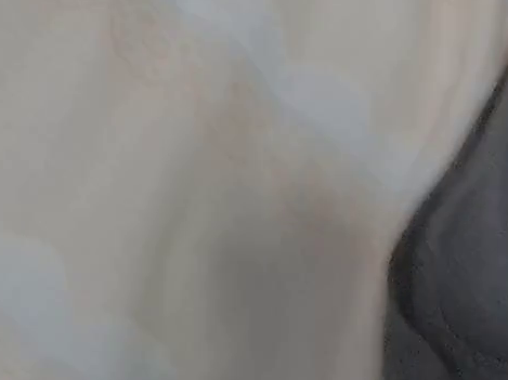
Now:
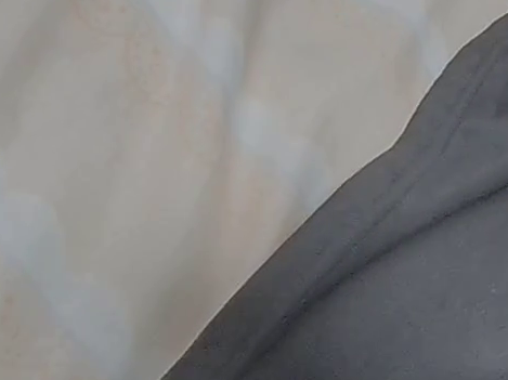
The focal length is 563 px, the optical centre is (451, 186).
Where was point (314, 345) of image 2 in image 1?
out of view
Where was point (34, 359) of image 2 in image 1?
[271, 151]
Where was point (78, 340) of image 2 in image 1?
[315, 126]
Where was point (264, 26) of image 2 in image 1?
out of view
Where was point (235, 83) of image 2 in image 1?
out of view
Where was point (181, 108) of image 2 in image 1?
out of view
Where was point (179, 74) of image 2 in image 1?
out of view
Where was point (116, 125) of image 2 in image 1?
out of view
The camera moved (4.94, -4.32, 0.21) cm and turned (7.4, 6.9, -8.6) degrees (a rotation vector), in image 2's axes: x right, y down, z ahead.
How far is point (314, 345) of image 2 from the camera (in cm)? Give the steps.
In image 1: out of view, so can't triangulate
Estimated depth ≈ 15.9 cm
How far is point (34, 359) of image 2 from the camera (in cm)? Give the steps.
In image 1: (271, 151)
Lens distortion: too large to triangulate
Estimated depth ≈ 11.9 cm
